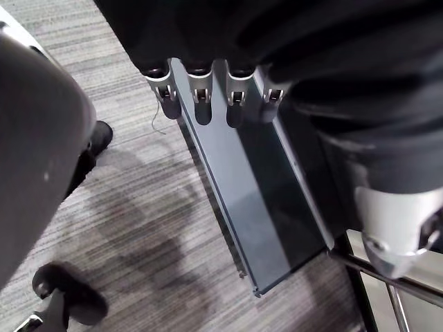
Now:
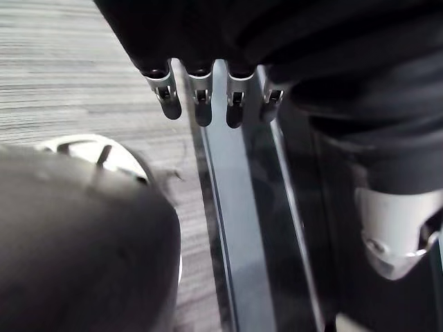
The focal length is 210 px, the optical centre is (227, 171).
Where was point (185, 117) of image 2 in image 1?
hidden
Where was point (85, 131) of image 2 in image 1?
hidden
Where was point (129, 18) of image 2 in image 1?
on the gripper
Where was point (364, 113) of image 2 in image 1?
on the gripper
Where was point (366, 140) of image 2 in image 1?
on the gripper
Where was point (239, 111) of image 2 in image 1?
on the gripper
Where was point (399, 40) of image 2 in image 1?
on the gripper
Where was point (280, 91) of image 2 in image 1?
on the gripper
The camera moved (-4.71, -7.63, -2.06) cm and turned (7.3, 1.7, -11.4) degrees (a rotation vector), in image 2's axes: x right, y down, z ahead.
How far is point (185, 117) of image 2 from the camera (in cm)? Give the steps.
Same point in image 1: hidden, so can't triangulate
Depth by eye: about 63.4 cm
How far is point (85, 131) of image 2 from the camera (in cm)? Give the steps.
Same point in image 1: hidden, so can't triangulate
Depth by eye: about 53.1 cm
